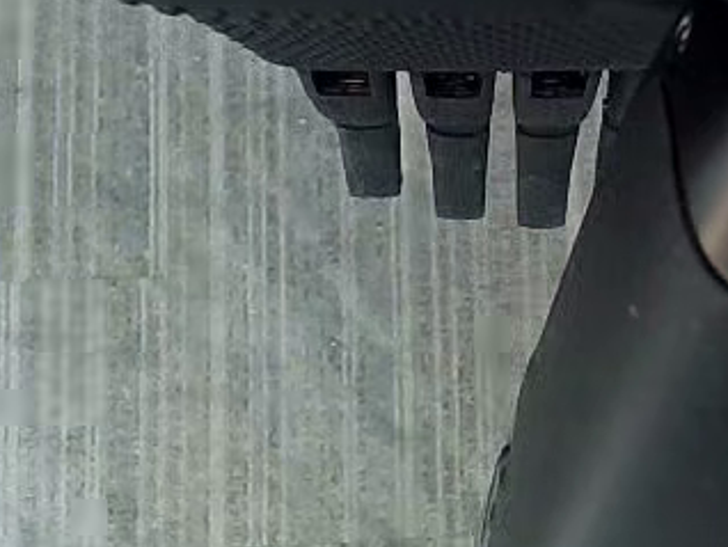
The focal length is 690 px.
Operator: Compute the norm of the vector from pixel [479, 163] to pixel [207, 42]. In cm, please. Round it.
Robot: around 49 centimetres
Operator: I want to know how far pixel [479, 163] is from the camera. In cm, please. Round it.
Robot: around 18 centimetres
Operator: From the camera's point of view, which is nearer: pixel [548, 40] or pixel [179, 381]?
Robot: pixel [548, 40]
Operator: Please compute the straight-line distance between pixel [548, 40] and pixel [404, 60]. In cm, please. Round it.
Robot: around 2 centimetres
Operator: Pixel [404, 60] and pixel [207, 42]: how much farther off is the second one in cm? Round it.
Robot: around 52 centimetres
